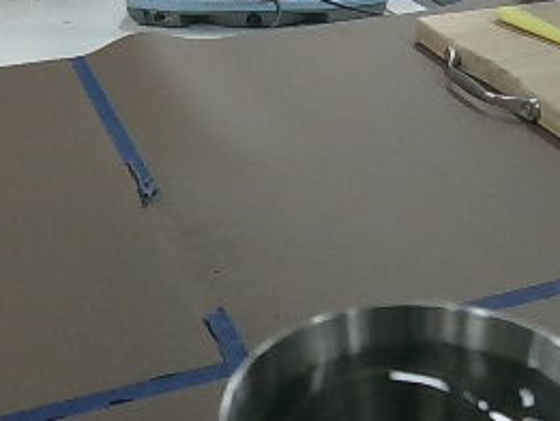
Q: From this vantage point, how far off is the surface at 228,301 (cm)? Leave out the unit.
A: 42.6
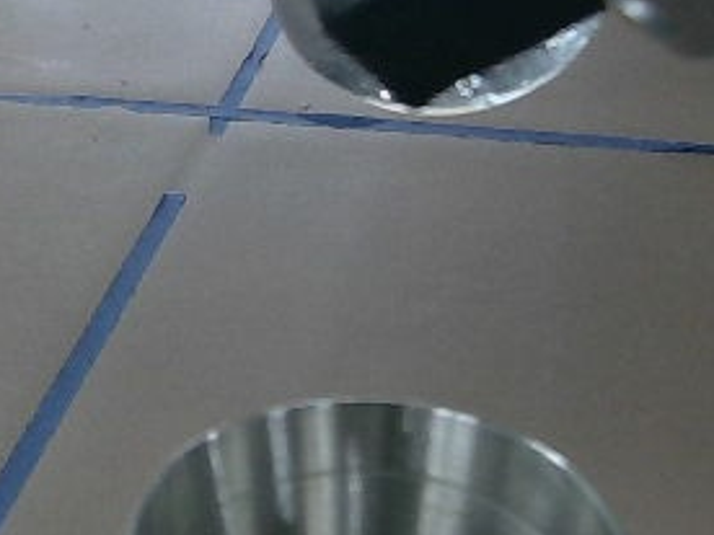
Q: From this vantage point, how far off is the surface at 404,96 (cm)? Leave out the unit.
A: 13.4
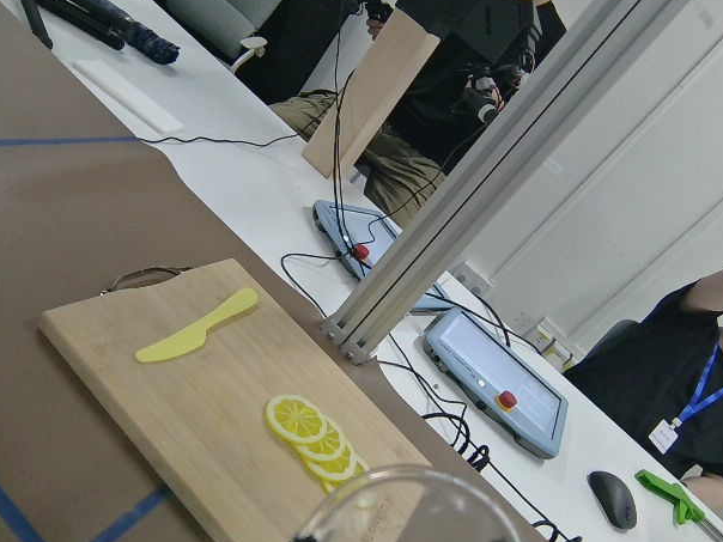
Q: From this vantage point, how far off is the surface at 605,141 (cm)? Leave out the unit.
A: 222.3
